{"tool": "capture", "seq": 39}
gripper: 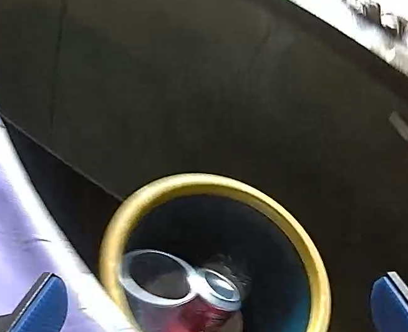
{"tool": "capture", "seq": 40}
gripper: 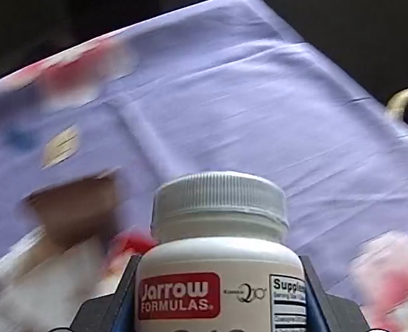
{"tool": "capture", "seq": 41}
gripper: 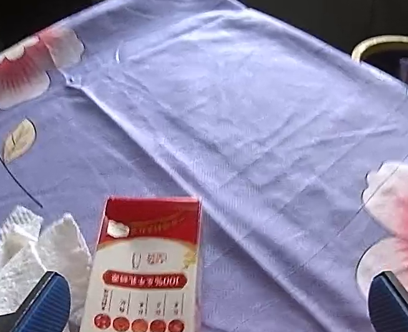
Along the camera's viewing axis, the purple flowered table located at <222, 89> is thirty-three centimetres out.
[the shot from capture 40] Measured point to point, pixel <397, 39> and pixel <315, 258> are sixty-eight centimetres apart.
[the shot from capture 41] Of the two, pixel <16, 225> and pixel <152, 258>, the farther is pixel <16, 225>.
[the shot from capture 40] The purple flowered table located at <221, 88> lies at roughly thirty-nine centimetres from the camera.
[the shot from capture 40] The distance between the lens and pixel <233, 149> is thirty-three centimetres.
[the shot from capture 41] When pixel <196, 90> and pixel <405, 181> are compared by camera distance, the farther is pixel <196, 90>.
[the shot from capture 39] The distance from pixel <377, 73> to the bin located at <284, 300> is thirty-six centimetres.
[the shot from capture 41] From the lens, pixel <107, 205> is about twenty centimetres away.
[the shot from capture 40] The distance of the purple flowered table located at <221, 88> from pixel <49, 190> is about twenty-two centimetres.
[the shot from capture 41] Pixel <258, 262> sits twenty-one centimetres from the camera.
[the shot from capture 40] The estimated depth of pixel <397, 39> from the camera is seventy-three centimetres.
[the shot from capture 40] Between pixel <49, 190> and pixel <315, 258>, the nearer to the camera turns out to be pixel <49, 190>.
